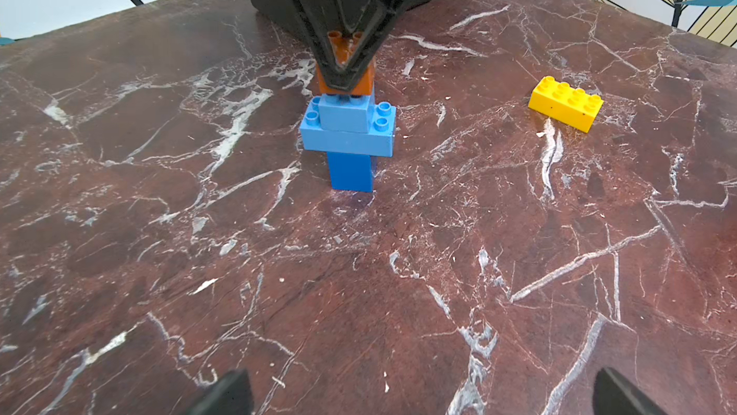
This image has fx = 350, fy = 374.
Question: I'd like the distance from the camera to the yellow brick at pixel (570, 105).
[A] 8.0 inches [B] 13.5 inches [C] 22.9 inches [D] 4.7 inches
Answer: [B] 13.5 inches

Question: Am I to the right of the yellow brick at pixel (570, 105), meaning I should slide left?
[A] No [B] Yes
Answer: [A] No

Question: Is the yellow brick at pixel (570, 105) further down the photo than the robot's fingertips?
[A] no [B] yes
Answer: [A] no

